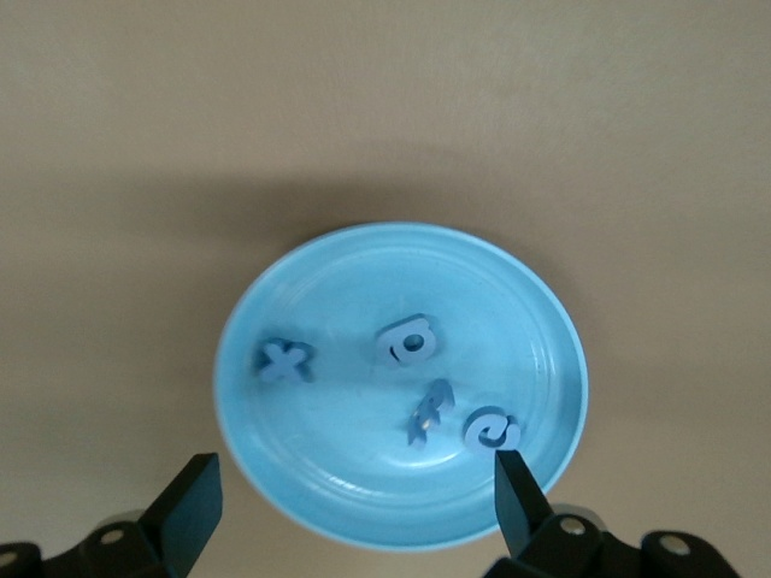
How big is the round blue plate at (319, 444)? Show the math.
True size ≈ 19.6 cm
Edge pixels: (216, 386), (587, 386)
Size in pixels = 587 − 216 = 371 px
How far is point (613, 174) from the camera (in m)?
0.23
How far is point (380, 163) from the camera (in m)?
0.23
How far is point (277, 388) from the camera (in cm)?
27.0
